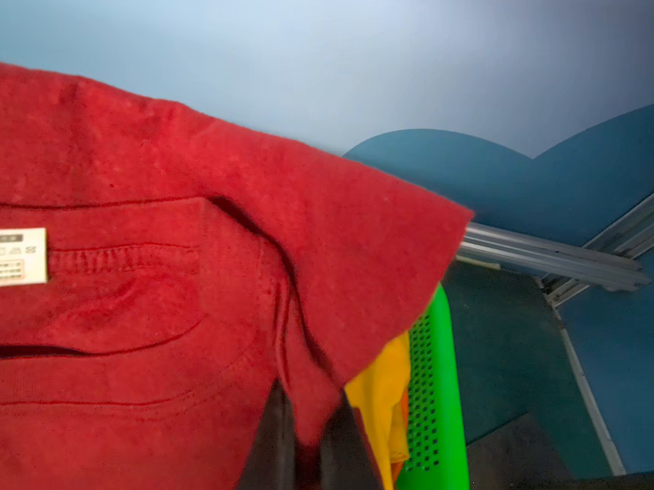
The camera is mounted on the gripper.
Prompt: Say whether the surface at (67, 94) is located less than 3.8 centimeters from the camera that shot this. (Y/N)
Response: N.

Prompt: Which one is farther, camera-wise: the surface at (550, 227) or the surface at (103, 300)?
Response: The surface at (550, 227).

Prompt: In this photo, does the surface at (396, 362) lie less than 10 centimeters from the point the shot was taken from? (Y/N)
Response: N.

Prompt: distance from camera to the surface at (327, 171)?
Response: 8.8 centimeters.

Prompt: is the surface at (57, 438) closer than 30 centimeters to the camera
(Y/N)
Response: Y.

